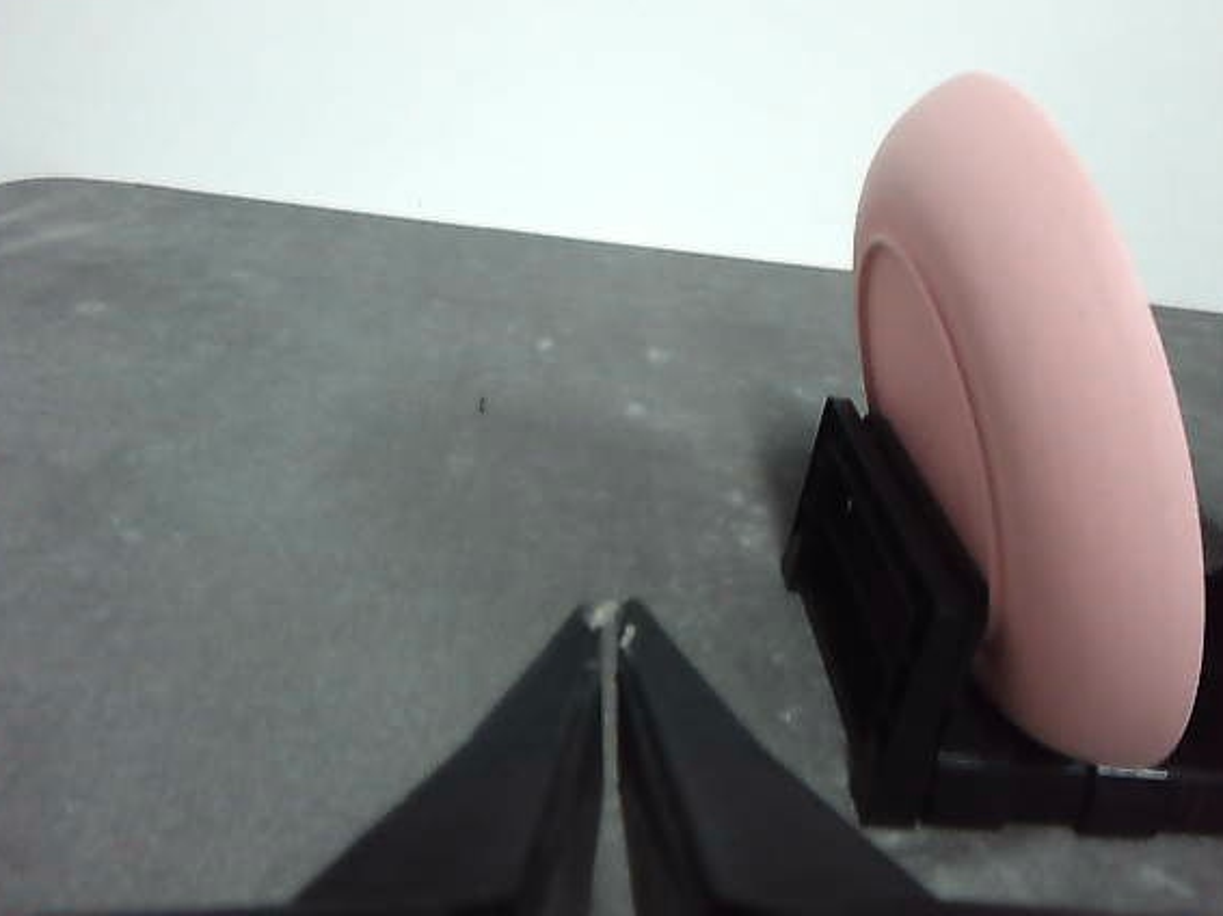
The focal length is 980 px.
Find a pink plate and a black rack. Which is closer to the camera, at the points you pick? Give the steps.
Pink plate: pixel (1014, 359), depth ≈ 22.4 cm
Black rack: pixel (889, 586), depth ≈ 28.8 cm
Compare the depths: 22.4 < 28.8
Closer: pink plate
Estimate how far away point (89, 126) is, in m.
0.69
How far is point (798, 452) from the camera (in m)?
0.48
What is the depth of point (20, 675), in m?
0.29
